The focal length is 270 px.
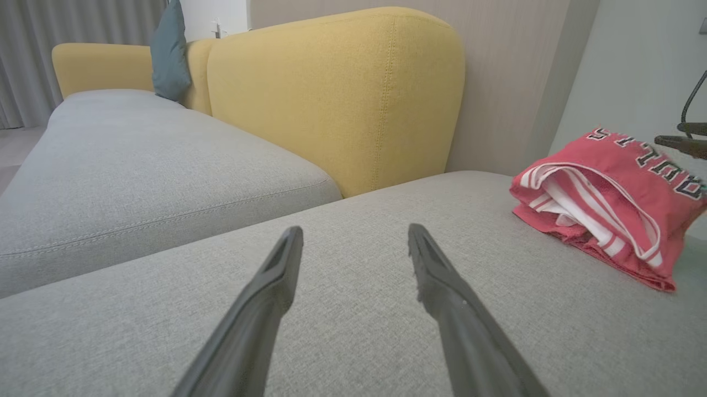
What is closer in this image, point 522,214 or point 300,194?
point 522,214

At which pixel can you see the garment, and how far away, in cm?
[608,203], 26.9 cm

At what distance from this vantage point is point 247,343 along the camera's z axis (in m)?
0.060

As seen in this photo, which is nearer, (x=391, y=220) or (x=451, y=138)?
(x=391, y=220)

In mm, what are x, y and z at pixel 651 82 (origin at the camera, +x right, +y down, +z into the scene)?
(710, -306, 596)

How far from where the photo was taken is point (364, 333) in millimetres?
168

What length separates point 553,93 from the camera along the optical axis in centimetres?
61.3

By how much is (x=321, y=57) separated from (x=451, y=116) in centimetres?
33.7

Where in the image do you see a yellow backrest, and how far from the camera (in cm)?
(331, 100), 60.2 cm

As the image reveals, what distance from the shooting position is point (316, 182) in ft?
1.822

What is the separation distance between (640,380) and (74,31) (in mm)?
3811

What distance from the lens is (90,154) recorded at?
0.508 m

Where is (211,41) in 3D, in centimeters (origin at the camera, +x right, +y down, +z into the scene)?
(-68.5, -82.3, 127.3)

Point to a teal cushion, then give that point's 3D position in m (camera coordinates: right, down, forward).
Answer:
[170,52], at (-0.927, -0.805, 1.328)

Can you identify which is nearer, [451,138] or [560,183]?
[560,183]

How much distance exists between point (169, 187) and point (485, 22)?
0.747m

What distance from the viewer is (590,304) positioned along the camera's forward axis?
0.208 meters

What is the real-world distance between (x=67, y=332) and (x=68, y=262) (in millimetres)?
223

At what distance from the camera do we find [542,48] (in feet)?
1.794

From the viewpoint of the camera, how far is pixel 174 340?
157mm
